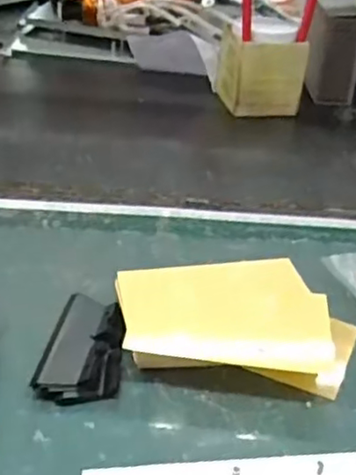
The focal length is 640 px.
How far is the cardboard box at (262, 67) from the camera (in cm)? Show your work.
Opposite edges: (216, 72), (305, 72)
Actual size: about 13.7 cm
Size in pixels = 305 - 216 = 89 px
Depth = focal length * actual size / size in pixels = 640 * 13.7 / 89 = 98.5 cm
